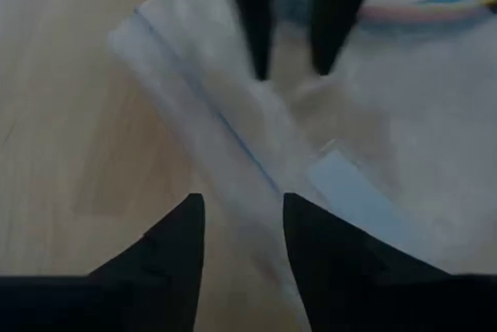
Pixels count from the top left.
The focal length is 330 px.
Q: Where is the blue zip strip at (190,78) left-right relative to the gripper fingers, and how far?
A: Left: 2.3 centimetres
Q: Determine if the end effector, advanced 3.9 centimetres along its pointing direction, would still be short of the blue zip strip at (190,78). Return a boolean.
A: True
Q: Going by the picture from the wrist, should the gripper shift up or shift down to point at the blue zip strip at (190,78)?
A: Up
